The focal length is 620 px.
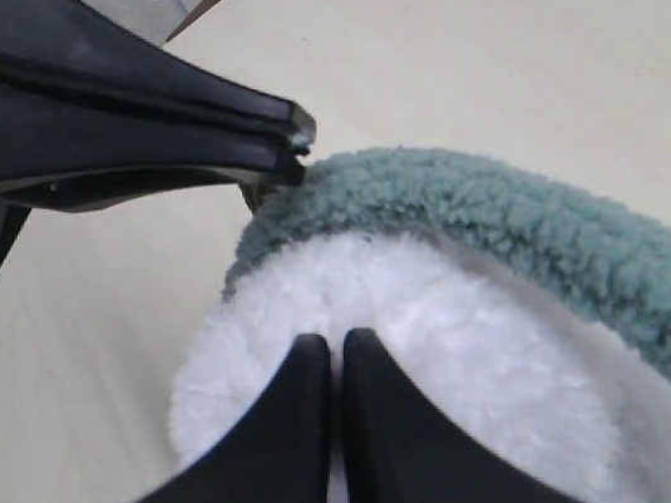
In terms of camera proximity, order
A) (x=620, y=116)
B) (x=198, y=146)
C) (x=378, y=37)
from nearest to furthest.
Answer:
(x=198, y=146) < (x=620, y=116) < (x=378, y=37)

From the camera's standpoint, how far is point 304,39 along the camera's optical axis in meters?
0.475

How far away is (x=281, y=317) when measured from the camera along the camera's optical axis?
0.139 meters

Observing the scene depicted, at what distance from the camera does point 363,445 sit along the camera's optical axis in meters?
0.085

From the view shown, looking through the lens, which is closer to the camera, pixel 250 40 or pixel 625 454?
pixel 625 454

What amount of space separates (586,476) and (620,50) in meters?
0.315

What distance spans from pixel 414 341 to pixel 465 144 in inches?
10.19

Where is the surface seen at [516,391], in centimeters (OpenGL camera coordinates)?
(3.6, -2.8, -12.6)

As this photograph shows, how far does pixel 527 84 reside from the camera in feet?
1.234

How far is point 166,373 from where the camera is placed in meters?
0.353

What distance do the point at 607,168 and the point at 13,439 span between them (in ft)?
1.206

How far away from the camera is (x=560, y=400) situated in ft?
0.413

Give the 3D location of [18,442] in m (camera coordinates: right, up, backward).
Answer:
(-0.186, -0.112, -0.363)

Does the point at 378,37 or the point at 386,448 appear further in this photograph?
the point at 378,37

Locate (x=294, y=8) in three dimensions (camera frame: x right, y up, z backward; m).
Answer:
(-0.034, 0.199, -0.502)

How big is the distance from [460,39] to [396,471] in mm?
392

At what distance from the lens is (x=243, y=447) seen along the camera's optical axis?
0.076 m

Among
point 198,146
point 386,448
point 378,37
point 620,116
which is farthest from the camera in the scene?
point 378,37

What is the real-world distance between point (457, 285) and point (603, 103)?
264mm

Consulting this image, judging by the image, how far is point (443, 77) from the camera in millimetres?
403

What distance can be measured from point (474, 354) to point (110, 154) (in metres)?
0.083

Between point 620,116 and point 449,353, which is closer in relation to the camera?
point 449,353

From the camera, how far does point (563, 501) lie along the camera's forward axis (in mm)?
62
